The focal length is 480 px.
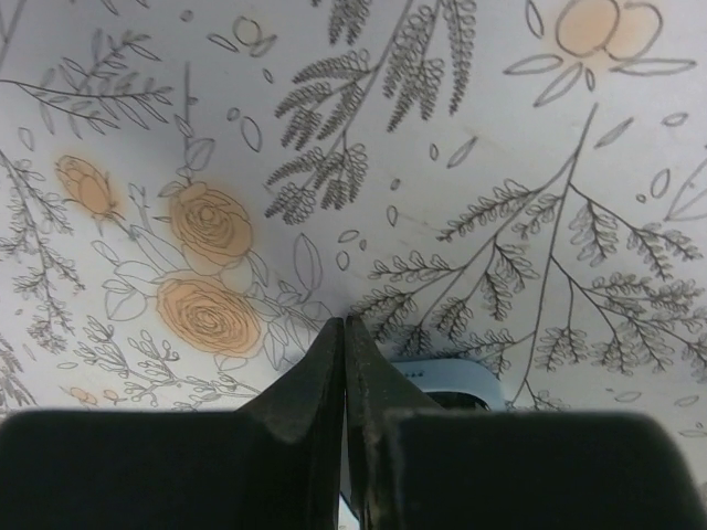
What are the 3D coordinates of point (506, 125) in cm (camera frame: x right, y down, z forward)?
(3.3, -3.0, 10.3)

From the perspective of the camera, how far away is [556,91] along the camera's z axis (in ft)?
0.316

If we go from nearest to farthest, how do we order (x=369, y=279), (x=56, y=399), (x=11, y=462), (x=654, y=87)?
(x=11, y=462), (x=654, y=87), (x=369, y=279), (x=56, y=399)

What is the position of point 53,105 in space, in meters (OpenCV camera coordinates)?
(-0.080, -0.043, 0.126)

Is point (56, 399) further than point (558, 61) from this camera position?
Yes

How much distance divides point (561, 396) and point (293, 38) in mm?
128

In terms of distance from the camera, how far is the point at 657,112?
0.094 meters

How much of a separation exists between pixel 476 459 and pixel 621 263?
4.04 inches

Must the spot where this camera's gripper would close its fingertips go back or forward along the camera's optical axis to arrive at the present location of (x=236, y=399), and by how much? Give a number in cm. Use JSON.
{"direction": "forward", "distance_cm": 4.4}

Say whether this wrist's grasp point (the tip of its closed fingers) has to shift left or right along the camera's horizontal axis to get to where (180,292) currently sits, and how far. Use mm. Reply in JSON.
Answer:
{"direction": "left", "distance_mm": 56}

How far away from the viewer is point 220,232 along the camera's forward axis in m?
0.140

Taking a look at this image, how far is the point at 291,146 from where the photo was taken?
0.385ft

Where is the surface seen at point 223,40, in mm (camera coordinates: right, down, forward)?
(-29, -50, 105)

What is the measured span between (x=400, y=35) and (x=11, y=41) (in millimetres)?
97

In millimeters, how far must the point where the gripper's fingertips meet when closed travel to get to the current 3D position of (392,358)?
20

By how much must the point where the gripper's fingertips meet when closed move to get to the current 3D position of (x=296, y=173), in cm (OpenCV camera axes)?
(-1.2, -4.3, -2.7)

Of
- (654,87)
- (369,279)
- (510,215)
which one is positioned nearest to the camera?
(654,87)

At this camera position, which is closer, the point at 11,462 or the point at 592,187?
the point at 11,462

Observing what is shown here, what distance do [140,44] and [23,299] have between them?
128mm

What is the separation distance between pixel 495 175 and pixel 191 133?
76mm

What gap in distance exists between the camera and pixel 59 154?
13.6cm

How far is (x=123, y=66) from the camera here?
0.115 m

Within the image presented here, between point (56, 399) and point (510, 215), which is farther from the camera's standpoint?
point (56, 399)

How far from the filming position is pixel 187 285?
15.7cm

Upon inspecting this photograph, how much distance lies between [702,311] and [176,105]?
0.141 metres

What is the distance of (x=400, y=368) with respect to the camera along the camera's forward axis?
151 millimetres

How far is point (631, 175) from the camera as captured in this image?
0.103 meters
